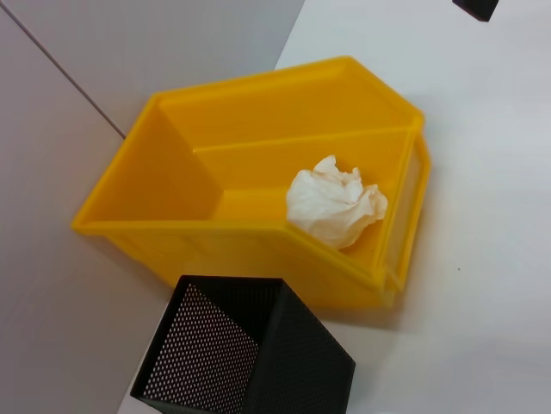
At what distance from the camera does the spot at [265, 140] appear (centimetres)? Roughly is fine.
Depth: 43 cm.
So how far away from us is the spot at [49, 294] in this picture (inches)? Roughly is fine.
Somewhere near 14 in.
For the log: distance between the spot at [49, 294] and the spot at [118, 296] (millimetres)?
Around 60 mm, point to point.
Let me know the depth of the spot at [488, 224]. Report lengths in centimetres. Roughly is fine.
Close to 36 cm.
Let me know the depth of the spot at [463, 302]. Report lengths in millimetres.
About 336 mm.
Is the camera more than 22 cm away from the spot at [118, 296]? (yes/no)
yes
